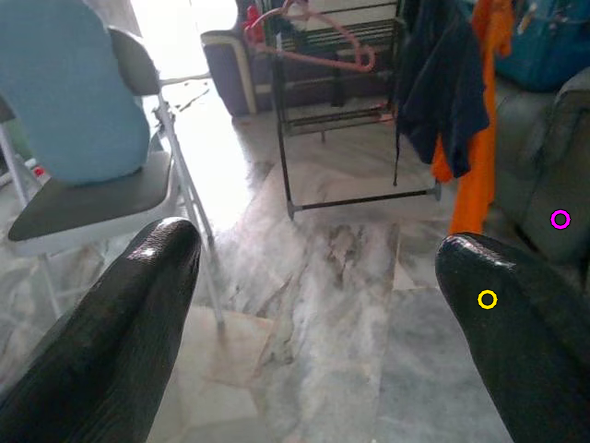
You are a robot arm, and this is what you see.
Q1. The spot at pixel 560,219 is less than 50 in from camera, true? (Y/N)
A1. Y

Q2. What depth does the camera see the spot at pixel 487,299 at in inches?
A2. 3.1 in

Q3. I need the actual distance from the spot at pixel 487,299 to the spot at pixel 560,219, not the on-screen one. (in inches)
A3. 41.6 in

